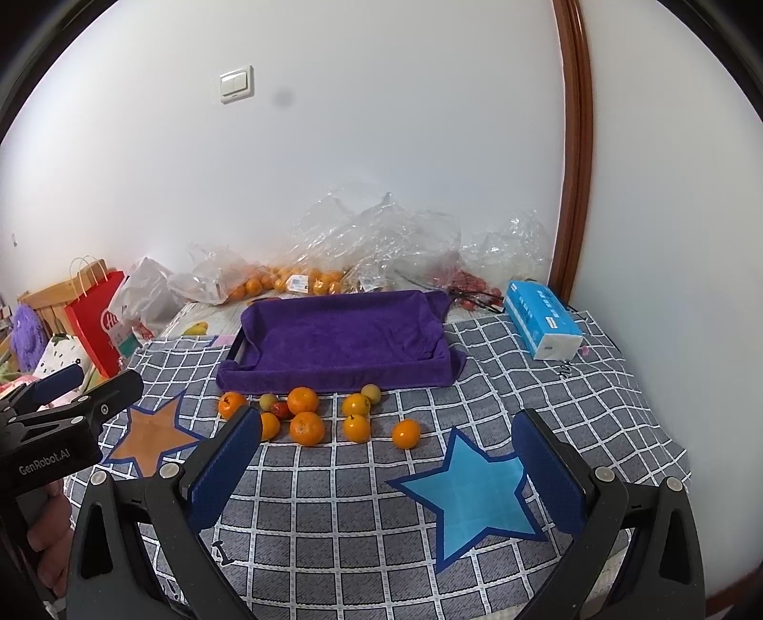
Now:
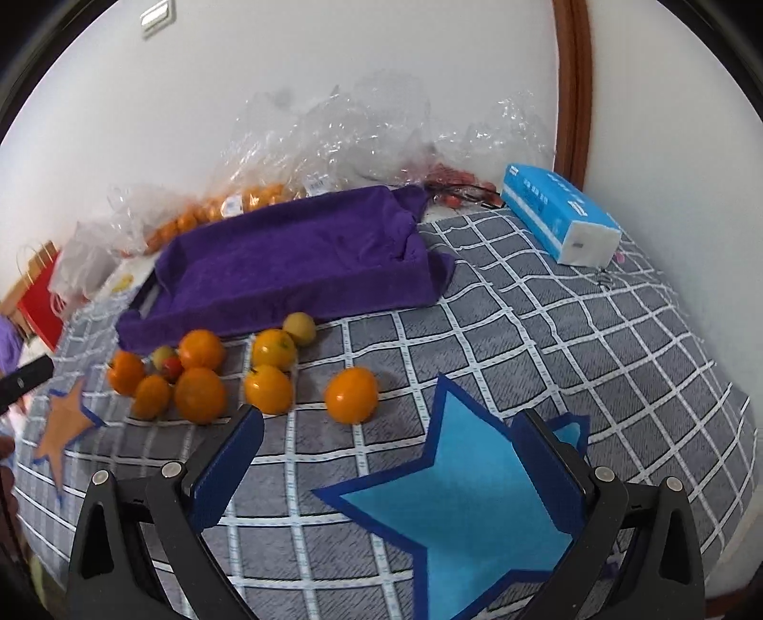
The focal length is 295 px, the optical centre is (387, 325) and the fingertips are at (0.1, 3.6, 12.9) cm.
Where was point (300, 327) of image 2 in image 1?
[373, 393]
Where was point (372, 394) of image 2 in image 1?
[418, 434]
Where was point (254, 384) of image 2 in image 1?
[350, 425]
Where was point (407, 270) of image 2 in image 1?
[436, 364]
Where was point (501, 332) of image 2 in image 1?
[489, 404]
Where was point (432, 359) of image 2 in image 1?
[449, 417]
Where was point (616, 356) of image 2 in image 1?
[560, 421]
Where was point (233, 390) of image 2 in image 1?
[328, 427]
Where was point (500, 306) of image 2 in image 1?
[490, 389]
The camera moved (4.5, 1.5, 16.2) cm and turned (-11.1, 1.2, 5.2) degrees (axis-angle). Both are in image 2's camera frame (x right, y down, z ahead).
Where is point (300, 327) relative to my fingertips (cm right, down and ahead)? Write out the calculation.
Same point in image 1: (373, 393)
Lens distortion: small
Without the rotation = (373, 393) rotated by (11.1, -1.2, -5.2) degrees = (371, 336)
Parallax in x = 371 − 300 = 71 px
Pixels from centre = 371 − 387 = -16 px
Depth = (focal length × move right − pixels from centre × move ahead) / parallax = (295 × 4.5 − (-16) × 16.2) / 71 = (1327.5 − (-259.2)) / 71 = 1586.7 / 71 = 22.3 cm
Right of the camera ≈ -6.8 cm
Down from the camera ≈ 0.1 cm
From the fingertips = (right, down, depth) − fingertips = (-6.8, 0.1, 22.3) − (0.1, 3.6, 12.9) = (-6.9, -3.5, 9.4) cm
Is that point where the fingertips would close? no
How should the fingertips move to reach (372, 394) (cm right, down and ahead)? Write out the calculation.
Same point in image 1: (418, 434)
Lens distortion: too large to triangulate
Depth ≈ 17.0 cm
Right of the camera = (x − centre x) × depth / focal length = (372 − 387) × 17.0 / 295 = -0.9 cm
Down from the camera = (y − centre y) × depth / focal length = (394 − 325) × 17.0 / 295 = 4.0 cm
From the fingertips = (right, down, depth) − fingertips = (-0.9, 4.0, 17.0) − (0.1, 3.6, 12.9) = (-1.0, 0.4, 4.1) cm
Is that point where the fingertips would close? no
